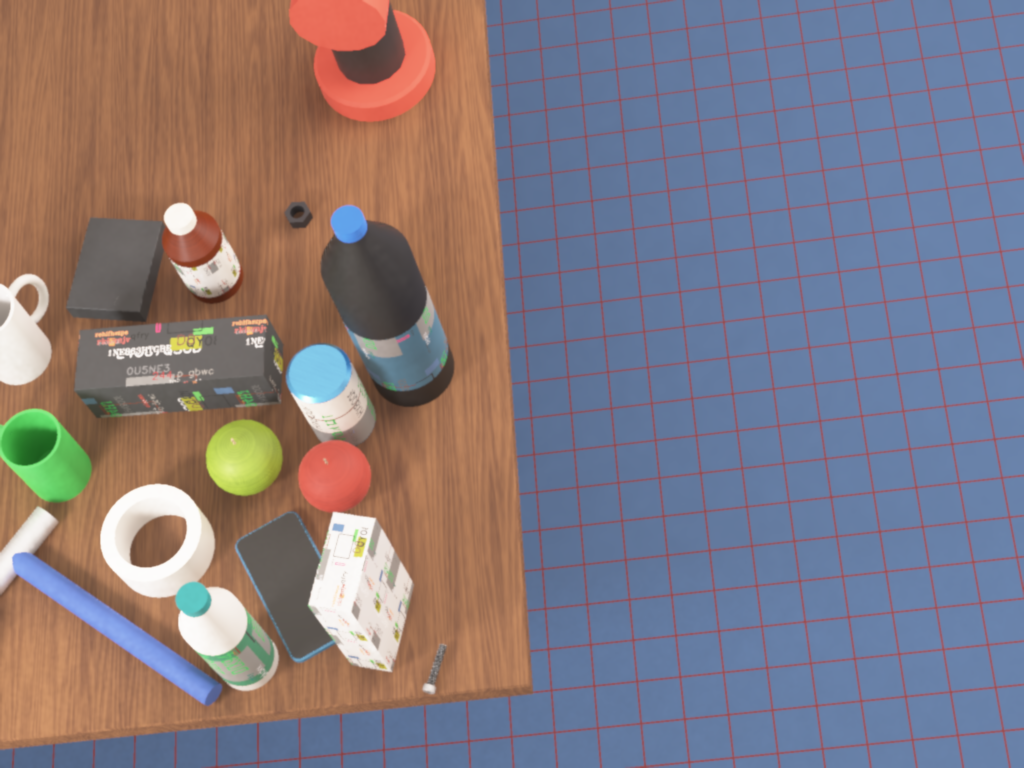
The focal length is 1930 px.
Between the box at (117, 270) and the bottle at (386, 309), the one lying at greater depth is the box.
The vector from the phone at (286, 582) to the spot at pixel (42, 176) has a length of 2.0 feet.
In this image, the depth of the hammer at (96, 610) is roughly 6.3 feet.
